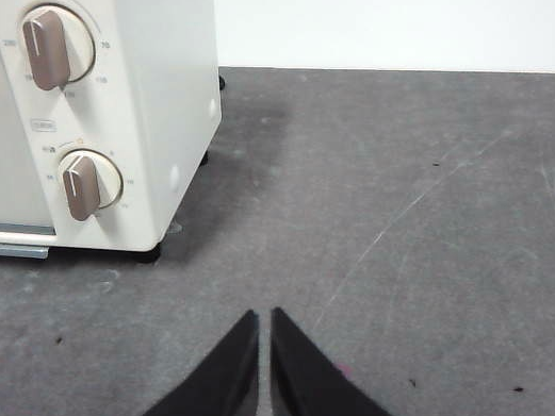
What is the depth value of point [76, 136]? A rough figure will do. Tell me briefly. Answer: In this image, the depth of point [76, 136] is roughly 25 cm.
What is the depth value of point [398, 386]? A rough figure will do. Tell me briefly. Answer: In this image, the depth of point [398, 386] is roughly 25 cm.
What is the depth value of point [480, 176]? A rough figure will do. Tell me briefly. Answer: In this image, the depth of point [480, 176] is roughly 43 cm.
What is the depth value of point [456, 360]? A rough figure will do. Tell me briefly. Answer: In this image, the depth of point [456, 360] is roughly 26 cm.
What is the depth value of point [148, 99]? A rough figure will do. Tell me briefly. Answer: In this image, the depth of point [148, 99] is roughly 26 cm.
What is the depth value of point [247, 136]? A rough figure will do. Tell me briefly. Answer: In this image, the depth of point [247, 136] is roughly 50 cm.
